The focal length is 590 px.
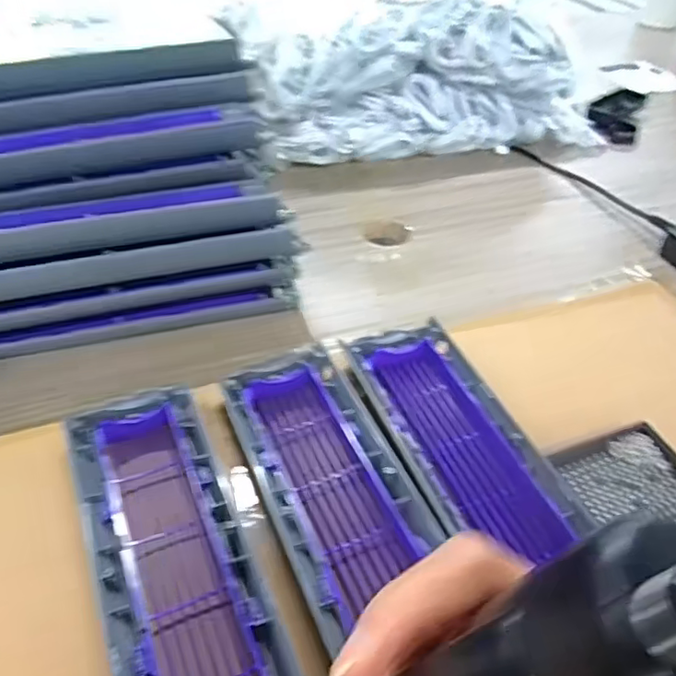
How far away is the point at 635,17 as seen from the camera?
146.0cm

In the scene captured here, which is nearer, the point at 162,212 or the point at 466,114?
the point at 162,212

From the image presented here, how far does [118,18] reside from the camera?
0.82 m

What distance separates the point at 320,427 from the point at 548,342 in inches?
10.58

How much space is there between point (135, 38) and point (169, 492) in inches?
21.95

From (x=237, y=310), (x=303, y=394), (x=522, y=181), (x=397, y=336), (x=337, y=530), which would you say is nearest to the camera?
(x=337, y=530)

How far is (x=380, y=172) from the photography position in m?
0.85

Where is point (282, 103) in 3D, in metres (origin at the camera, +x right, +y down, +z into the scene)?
(-0.062, -0.264, 0.712)

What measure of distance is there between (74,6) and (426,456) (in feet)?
2.44

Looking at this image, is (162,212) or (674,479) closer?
(674,479)

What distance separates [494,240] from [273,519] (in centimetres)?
58.1

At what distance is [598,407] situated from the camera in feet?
1.71

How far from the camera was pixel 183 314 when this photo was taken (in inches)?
21.17

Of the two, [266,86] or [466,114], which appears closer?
[266,86]

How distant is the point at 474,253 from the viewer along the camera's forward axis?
0.83 meters

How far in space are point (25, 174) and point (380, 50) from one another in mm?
408

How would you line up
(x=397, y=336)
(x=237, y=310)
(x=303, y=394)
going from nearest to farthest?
1. (x=303, y=394)
2. (x=397, y=336)
3. (x=237, y=310)

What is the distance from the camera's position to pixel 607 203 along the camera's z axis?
27.95 inches

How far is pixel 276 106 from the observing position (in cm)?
72.0

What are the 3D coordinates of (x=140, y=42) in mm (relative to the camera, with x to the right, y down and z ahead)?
(-220, -326, 710)

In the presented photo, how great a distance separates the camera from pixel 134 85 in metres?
0.59

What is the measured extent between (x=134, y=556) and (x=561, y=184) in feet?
2.16

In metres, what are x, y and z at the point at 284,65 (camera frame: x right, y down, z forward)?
(-0.058, -0.301, 0.701)
